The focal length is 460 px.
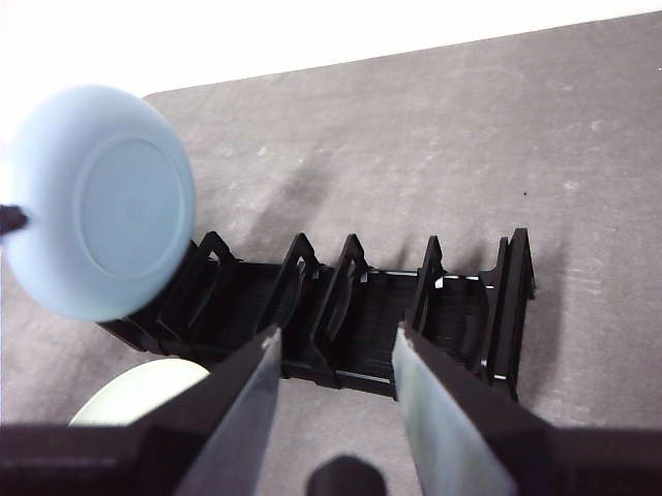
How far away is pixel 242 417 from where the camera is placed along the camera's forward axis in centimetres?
9.1

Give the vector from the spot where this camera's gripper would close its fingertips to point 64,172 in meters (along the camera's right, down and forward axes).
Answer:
(-0.183, -0.076, 0.179)

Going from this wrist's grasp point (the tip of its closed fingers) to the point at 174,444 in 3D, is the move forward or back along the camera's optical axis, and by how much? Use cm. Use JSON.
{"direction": "back", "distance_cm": 7.1}

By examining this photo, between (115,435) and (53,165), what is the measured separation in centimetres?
30.8

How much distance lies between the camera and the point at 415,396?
10.8cm

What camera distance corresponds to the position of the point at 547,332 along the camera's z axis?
0.361 m

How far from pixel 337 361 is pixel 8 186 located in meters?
0.264

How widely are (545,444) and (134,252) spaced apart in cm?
37.0

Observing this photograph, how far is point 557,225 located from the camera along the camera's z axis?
415 millimetres

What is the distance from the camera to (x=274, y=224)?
563mm

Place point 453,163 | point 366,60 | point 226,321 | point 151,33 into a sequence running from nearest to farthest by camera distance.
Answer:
point 226,321 < point 453,163 < point 366,60 < point 151,33

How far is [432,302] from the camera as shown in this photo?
39.9 centimetres

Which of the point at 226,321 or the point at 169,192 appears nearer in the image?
the point at 169,192

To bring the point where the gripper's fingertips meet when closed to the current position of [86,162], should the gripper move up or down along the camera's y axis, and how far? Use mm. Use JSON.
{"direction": "up", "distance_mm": 84}

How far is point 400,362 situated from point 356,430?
276 mm

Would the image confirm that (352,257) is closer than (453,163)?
Yes

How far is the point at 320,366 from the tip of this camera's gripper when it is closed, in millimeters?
260

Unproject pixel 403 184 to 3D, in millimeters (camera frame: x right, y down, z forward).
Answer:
(72, -70, 521)

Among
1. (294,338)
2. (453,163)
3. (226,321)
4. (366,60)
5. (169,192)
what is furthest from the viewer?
(366,60)

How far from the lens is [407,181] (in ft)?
1.714

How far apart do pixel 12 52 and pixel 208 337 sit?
0.951 m

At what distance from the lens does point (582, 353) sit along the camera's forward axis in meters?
0.341

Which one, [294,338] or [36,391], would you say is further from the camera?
[36,391]

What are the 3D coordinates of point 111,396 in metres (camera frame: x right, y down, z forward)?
(-0.220, 0.145, 0.452)

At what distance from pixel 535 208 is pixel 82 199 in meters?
0.377

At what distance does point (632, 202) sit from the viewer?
1.316 feet

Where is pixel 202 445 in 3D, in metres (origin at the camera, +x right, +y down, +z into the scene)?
(-0.021, 0.031, 0.072)
